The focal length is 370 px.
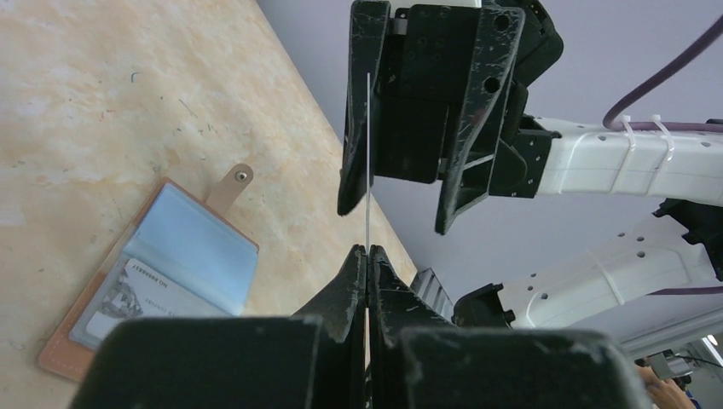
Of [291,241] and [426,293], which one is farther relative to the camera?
[426,293]

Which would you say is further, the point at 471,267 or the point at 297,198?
the point at 471,267

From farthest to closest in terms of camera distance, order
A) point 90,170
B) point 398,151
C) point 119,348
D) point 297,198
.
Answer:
point 297,198
point 90,170
point 398,151
point 119,348

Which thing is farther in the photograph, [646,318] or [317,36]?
[317,36]

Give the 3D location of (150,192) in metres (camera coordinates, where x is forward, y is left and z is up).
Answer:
(0.281, 0.167, 0.010)

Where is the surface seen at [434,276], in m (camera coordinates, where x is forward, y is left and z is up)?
(0.776, -0.141, -0.151)

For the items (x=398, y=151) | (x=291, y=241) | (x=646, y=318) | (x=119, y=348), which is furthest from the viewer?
(x=646, y=318)

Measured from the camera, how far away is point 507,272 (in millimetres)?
742

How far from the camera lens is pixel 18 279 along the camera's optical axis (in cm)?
18.5

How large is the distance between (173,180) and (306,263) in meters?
0.164

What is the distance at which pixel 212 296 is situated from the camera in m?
0.266

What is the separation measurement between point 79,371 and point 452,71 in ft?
0.807

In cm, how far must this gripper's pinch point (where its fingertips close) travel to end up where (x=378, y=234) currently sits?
49.4

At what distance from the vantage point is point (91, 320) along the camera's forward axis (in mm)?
193

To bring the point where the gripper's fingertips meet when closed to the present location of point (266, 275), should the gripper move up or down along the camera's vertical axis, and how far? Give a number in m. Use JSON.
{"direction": "down", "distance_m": 0.047}

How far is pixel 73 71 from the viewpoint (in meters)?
0.277

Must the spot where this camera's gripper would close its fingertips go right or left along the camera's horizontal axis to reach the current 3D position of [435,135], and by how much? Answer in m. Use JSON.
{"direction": "right", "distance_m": 0.038}

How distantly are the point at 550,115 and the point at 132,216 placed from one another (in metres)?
0.660

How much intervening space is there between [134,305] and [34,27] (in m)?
0.223

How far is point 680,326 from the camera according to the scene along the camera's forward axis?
2.071 ft

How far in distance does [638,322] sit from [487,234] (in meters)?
0.301

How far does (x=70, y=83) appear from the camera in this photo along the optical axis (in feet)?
0.880

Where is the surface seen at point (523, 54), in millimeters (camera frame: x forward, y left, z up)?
(267, -114, 110)

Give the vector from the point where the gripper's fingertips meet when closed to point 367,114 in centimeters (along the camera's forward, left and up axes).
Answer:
(3.2, 0.0, 6.4)

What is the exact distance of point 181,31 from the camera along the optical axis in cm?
43.4

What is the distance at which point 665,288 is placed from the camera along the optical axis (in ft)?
1.243

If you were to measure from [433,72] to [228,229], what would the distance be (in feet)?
0.699
